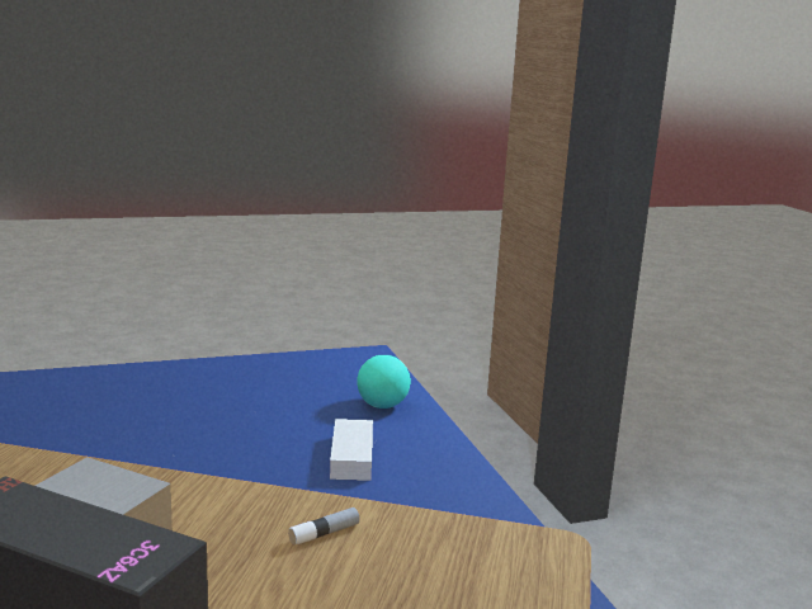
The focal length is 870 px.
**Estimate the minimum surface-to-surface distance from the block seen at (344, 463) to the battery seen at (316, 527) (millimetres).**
52

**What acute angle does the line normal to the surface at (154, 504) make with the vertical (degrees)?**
89

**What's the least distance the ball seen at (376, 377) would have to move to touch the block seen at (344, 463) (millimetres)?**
38

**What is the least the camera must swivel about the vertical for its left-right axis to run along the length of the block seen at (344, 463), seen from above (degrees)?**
89

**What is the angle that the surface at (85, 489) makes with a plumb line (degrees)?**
90

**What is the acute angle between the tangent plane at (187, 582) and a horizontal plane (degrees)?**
90

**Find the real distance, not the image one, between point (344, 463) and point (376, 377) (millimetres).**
108

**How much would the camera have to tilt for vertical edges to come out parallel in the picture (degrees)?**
18

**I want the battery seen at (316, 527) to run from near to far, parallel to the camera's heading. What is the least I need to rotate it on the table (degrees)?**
53

